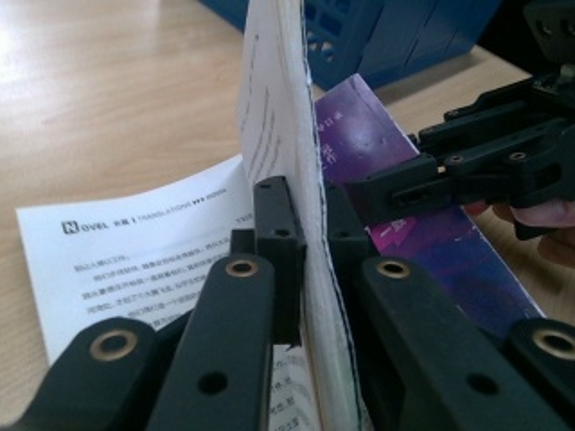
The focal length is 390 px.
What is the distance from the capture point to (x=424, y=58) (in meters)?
0.380

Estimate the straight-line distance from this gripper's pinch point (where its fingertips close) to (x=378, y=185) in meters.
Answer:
0.073

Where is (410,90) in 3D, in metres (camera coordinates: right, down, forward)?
(0.112, -0.114, 0.359)

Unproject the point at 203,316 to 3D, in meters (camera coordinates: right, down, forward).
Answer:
(-0.014, 0.016, 0.062)

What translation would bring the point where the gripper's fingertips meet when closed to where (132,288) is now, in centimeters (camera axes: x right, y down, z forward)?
(-7.3, 3.0, 5.5)

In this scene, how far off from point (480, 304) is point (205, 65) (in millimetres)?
253

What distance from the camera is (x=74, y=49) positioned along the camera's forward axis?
275 millimetres

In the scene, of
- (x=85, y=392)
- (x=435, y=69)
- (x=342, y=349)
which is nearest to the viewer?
(x=85, y=392)

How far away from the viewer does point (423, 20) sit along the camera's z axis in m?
0.323

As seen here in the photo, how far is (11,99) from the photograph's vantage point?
22.5cm

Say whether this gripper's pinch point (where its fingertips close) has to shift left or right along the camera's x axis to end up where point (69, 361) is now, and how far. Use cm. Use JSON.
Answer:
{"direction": "left", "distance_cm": 3.6}

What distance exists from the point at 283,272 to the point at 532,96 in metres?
0.173

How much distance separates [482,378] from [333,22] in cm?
29.4

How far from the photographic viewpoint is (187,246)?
189mm

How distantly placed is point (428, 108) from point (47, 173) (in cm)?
29.7

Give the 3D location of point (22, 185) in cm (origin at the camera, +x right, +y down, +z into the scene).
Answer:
(-13.2, -1.5, 18.7)

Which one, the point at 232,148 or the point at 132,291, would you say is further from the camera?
the point at 232,148

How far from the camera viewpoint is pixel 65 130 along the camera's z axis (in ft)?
0.721

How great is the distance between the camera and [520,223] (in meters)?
0.177

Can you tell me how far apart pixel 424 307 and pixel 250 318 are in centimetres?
2.9

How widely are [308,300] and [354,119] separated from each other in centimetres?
13.3

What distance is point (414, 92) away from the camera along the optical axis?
360 mm

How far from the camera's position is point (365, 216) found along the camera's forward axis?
0.596ft

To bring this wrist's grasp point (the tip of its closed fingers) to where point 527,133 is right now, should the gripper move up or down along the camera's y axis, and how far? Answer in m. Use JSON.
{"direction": "up", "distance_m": 0.035}

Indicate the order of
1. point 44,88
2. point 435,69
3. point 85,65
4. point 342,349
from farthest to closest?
point 435,69 → point 85,65 → point 44,88 → point 342,349

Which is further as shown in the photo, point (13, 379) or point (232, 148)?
point (232, 148)

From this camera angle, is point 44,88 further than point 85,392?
Yes
